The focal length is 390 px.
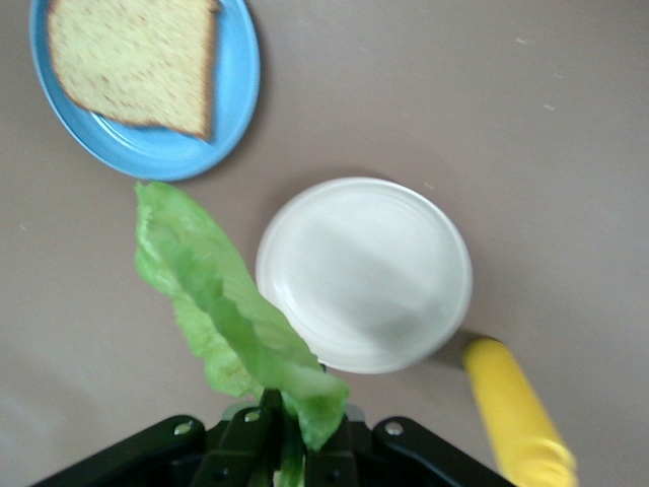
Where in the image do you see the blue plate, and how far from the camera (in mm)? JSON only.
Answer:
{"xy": [236, 90], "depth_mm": 334}

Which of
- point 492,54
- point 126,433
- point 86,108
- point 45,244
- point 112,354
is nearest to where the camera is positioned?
point 492,54

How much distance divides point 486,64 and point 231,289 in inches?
11.61

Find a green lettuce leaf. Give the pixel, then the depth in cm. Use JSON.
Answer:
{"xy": [202, 294], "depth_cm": 13.3}

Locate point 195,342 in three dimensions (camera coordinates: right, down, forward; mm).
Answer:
(-55, 40, 162)

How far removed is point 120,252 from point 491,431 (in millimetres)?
397

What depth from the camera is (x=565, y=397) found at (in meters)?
0.41

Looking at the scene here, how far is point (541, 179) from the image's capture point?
344mm

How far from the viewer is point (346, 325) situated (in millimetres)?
408

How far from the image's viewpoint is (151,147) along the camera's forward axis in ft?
1.20

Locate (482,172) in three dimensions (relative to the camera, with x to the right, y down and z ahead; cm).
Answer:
(13.9, -6.4, 34.9)

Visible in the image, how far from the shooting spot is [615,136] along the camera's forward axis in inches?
12.79

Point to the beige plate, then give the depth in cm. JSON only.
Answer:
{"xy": [365, 273], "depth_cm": 38.9}

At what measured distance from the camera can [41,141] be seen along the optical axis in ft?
1.29

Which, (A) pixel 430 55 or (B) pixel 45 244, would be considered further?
(B) pixel 45 244

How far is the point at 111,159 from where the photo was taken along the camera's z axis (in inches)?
14.41

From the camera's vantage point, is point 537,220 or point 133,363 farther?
point 133,363

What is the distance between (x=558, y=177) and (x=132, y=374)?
1.688 feet

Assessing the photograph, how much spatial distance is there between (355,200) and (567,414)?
1.075 feet

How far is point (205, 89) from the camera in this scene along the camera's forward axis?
334 millimetres
